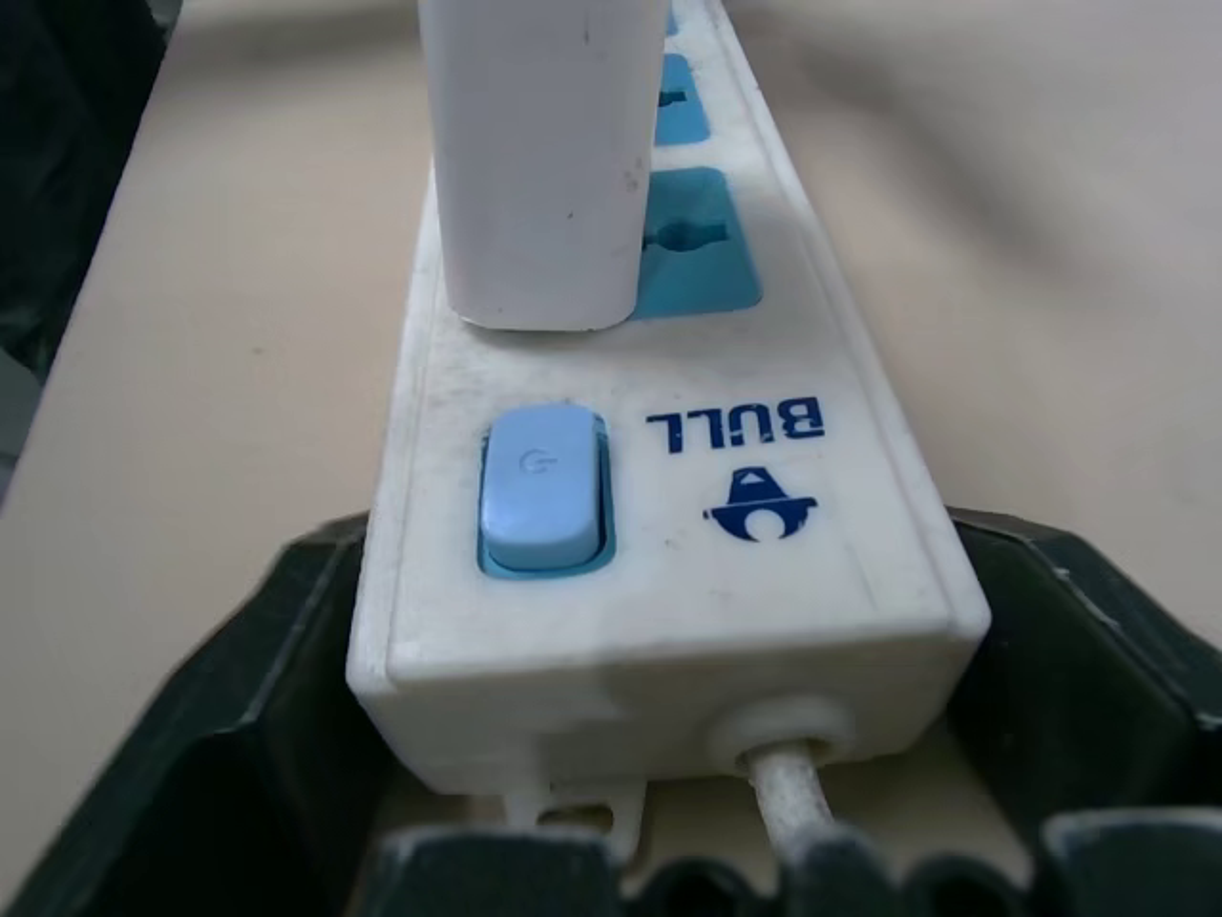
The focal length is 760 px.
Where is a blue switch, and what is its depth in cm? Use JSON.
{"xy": [541, 507], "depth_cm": 6.9}
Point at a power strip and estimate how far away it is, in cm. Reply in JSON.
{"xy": [783, 593], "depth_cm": 6.5}
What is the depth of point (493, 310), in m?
0.085
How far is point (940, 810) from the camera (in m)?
0.082
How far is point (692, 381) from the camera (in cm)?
8.1
